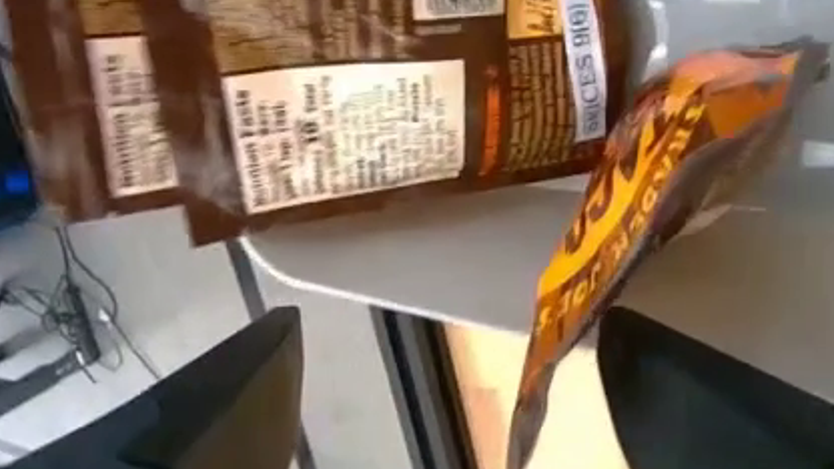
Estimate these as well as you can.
- If you stood facing the lens, would the orange packet at (638, 211) be on your right compared to the dark-brown packet at (339, 51)?
- no
- With y measured upward from the image's bottom edge, which of the orange packet at (638, 211) or the dark-brown packet at (339, 51) comes first when sorting by y ascending?
- the orange packet
- If a second camera were placed far out along the first camera's view direction, facing back at it, which object would it see as more distant, the dark-brown packet at (339, 51) or the orange packet at (638, 211)?
- the orange packet
- If this image were rotated 180 degrees, on which side of the orange packet at (638, 211) would the dark-brown packet at (339, 51) be, right or left?
- right
- If detections are sorted by top-left-origin y in ascending order, which comes first, the dark-brown packet at (339, 51) or the orange packet at (638, 211)?
- the dark-brown packet
- Which would a lidar pulse from the camera bounce back from sooner: the dark-brown packet at (339, 51) or the orange packet at (638, 211)?
- the orange packet
